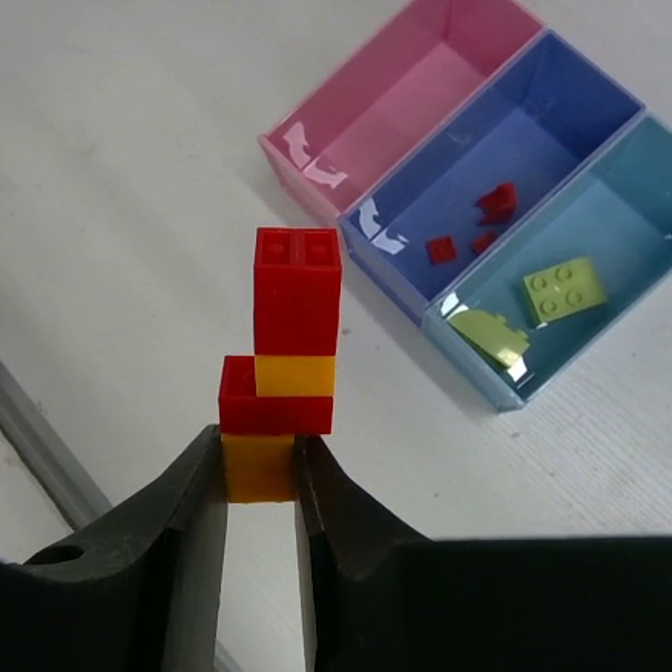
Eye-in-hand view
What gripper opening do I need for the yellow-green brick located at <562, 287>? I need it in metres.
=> My estimate is 0.03 metres.
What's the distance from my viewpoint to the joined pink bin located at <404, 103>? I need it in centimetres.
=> Close to 43 centimetres.
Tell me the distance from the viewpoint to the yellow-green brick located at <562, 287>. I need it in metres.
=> Somewhere near 0.37 metres.
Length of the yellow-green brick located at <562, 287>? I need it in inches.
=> I'd guess 2 inches.
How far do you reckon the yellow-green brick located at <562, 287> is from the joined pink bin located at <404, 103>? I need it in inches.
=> Roughly 7 inches.
